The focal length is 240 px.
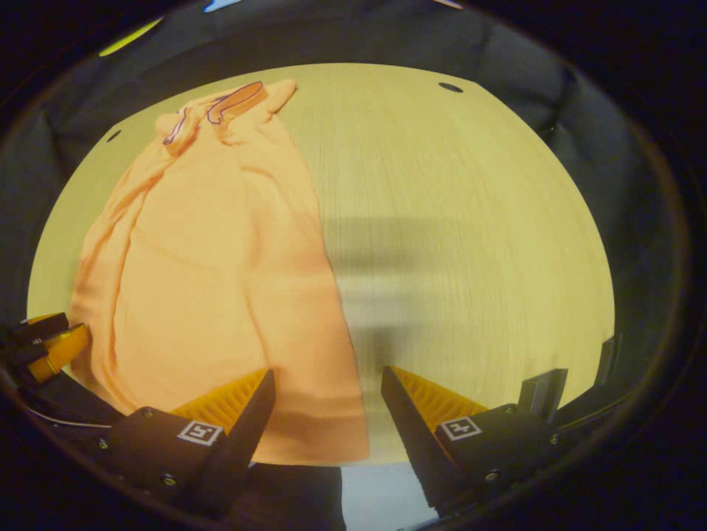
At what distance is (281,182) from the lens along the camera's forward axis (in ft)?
0.638

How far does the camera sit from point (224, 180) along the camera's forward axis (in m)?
0.194

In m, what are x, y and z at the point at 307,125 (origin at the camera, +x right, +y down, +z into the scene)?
(-0.050, -0.196, 0.239)

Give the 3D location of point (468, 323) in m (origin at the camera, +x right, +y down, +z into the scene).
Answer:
(0.090, 0.049, 0.163)

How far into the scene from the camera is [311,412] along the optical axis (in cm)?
13.4

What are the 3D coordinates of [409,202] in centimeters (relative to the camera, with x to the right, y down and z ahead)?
(5.1, -6.3, 19.8)

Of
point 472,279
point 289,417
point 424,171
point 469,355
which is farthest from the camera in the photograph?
point 424,171

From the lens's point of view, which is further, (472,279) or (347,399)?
(472,279)

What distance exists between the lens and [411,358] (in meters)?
0.154

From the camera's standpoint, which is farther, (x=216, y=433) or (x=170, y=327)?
(x=170, y=327)

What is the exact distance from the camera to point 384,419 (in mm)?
138

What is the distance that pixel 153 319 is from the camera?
0.143 meters

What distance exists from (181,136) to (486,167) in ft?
1.232

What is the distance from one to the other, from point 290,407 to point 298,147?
10.77 inches

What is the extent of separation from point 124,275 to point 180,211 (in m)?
0.099

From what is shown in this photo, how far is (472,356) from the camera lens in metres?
0.154

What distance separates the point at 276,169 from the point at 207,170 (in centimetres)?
8.3

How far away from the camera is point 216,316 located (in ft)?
0.495

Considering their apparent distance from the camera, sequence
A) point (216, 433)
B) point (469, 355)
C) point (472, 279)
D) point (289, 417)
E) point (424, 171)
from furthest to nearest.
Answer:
point (424, 171) > point (472, 279) > point (469, 355) > point (289, 417) > point (216, 433)

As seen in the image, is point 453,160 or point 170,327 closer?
point 170,327

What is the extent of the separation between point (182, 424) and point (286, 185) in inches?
8.20

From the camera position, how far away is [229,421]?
0.237 ft

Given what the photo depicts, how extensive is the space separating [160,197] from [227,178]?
0.089 metres
